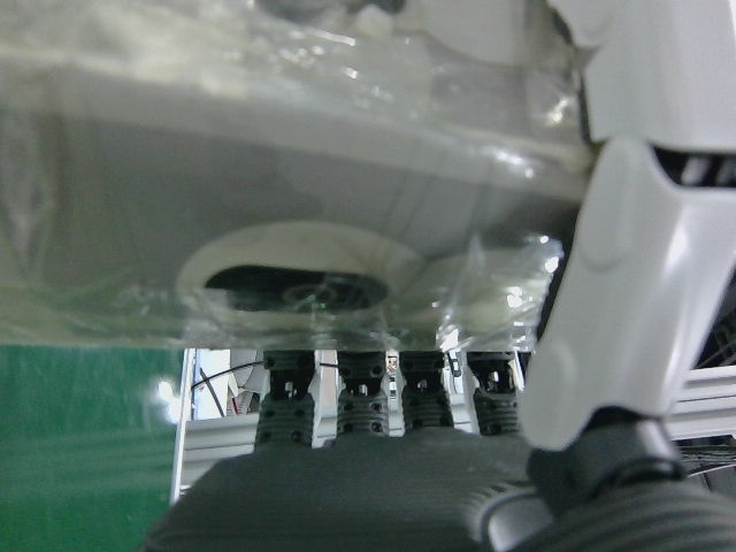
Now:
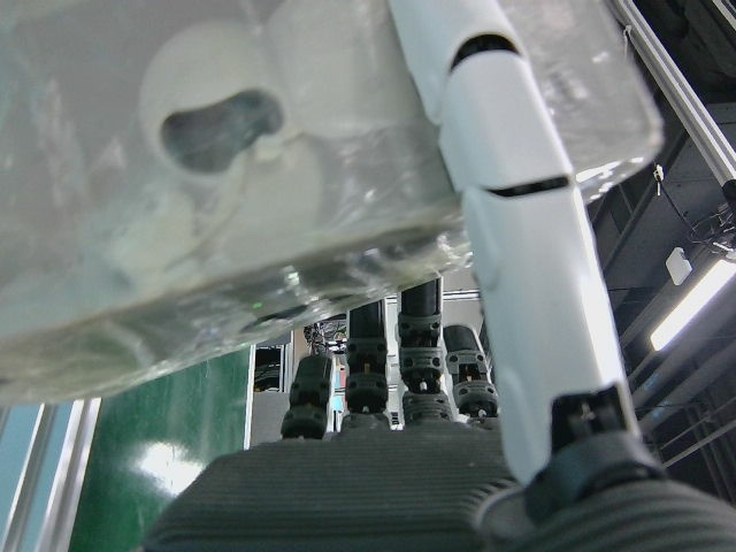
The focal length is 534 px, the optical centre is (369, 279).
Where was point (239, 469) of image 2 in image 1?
on the gripper
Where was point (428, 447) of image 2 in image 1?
on the gripper
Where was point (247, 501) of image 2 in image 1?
on the gripper
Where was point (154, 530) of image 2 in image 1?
on the gripper
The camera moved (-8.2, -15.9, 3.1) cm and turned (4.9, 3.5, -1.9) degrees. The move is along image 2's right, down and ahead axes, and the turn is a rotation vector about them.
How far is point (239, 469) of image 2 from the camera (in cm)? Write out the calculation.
In image 1: it moves with the camera, so can't triangulate
Depth by eye ≈ 10.5 cm
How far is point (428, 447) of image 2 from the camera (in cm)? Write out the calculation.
In image 1: it moves with the camera, so can't triangulate
Depth by eye ≈ 10.8 cm
